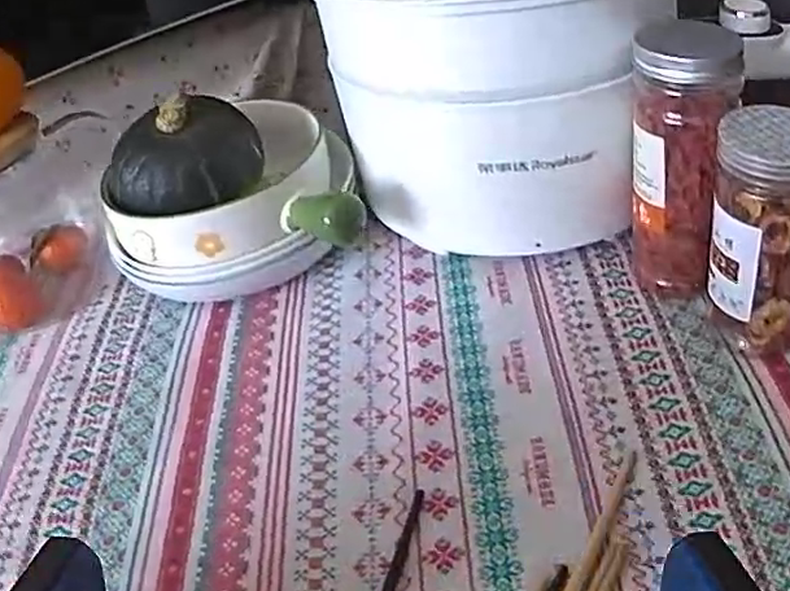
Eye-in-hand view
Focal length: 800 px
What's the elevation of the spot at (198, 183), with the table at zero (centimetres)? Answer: 8.0
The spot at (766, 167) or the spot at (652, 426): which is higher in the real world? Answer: spot at (766, 167)
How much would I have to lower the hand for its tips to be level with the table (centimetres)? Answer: 17.7
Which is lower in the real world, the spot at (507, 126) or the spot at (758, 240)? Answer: spot at (758, 240)
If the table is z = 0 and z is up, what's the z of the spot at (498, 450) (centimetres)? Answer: 0.0
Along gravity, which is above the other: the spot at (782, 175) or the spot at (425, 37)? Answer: spot at (425, 37)
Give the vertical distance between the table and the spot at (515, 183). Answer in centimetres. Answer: 6.3
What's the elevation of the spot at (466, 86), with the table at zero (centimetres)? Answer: 12.4
